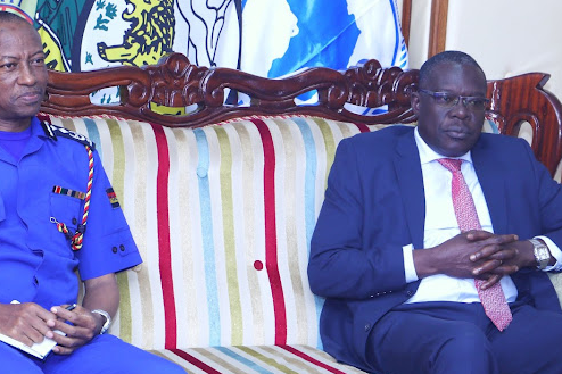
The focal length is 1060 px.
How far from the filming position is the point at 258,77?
3.06m

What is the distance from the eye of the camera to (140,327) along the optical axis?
107 inches

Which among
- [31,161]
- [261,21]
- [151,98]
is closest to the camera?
[31,161]

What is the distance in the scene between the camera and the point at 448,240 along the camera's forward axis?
269 centimetres

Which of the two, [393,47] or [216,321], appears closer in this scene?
[216,321]

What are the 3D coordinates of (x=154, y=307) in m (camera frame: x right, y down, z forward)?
(-0.33, 0.31, 2.75)

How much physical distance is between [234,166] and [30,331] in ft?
2.84

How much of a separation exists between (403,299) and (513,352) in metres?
0.30

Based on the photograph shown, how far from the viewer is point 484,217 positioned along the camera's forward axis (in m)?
2.88

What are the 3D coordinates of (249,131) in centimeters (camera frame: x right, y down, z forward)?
(-9, -16, 299)

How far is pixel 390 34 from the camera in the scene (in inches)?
139

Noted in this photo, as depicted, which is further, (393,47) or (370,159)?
(393,47)

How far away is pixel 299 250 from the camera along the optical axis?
294 cm

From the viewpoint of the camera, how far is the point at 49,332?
2.26 metres

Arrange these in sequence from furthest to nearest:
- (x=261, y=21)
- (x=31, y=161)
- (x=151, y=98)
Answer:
(x=261, y=21) → (x=151, y=98) → (x=31, y=161)

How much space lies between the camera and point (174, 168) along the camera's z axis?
2.86 meters

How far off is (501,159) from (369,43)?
75 cm

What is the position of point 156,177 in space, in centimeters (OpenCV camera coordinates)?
(-33, -2, 283)

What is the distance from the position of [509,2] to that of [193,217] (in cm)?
144

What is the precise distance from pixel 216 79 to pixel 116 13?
43cm

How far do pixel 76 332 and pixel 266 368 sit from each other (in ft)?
1.70

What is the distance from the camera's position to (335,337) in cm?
282

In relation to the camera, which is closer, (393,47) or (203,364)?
(203,364)
